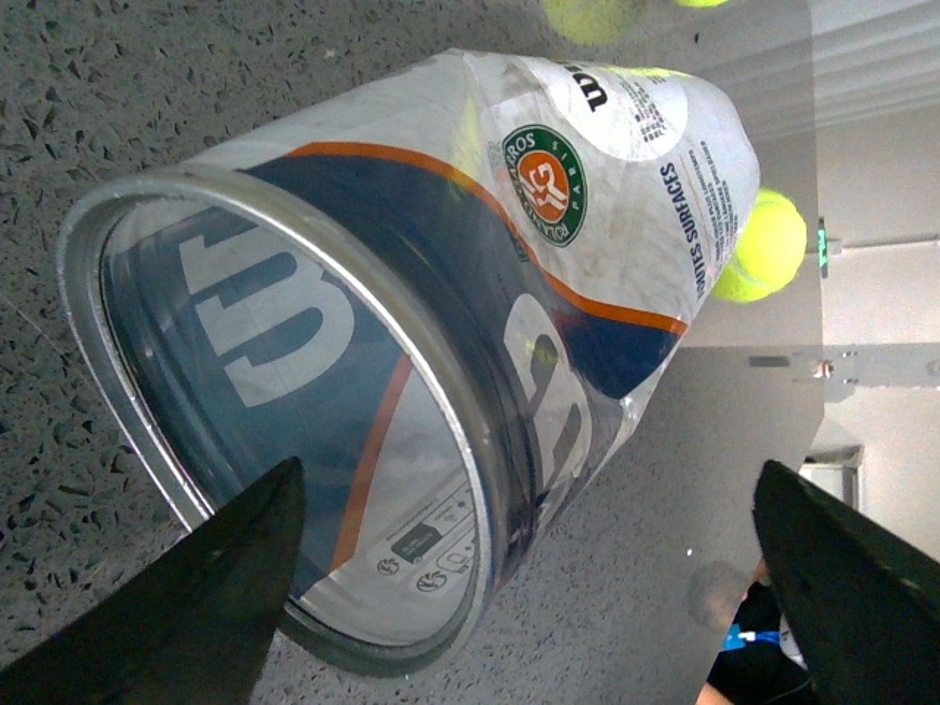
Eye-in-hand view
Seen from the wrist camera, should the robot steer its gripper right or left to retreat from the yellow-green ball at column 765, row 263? left
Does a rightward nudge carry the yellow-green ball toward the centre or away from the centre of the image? away from the centre
